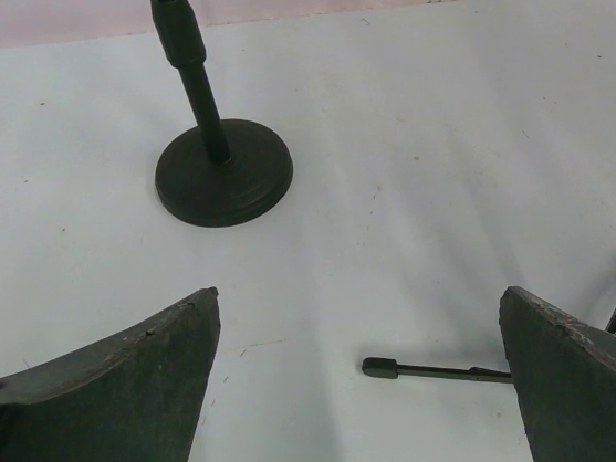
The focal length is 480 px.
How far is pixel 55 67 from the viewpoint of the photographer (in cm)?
52.0

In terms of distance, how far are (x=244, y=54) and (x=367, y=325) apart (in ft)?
1.097

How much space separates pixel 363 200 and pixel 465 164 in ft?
0.315

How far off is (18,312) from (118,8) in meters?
0.364

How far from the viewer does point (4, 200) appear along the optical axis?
0.411m

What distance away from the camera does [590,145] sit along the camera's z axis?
39.3cm

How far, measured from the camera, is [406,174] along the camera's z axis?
1.284 feet

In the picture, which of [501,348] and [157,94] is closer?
[501,348]

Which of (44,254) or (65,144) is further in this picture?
(65,144)

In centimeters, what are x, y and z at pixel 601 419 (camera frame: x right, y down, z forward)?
(5.4, 3.5, 8.1)

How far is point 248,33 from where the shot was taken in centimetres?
53.5

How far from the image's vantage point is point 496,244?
0.340 m

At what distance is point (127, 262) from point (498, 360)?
0.878ft

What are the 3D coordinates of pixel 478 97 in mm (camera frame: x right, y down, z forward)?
(164, -128, 443)

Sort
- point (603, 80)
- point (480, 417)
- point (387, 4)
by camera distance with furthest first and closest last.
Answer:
1. point (387, 4)
2. point (603, 80)
3. point (480, 417)

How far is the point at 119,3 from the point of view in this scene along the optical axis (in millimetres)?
548

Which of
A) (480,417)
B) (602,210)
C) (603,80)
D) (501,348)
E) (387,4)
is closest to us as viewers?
(480,417)

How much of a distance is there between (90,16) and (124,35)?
47 millimetres

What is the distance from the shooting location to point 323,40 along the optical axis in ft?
1.701

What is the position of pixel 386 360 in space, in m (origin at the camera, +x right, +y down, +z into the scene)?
(0.049, 0.080, 0.286)

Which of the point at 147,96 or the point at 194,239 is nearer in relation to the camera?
the point at 194,239

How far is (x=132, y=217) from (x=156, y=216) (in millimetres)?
19

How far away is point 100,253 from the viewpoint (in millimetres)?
370
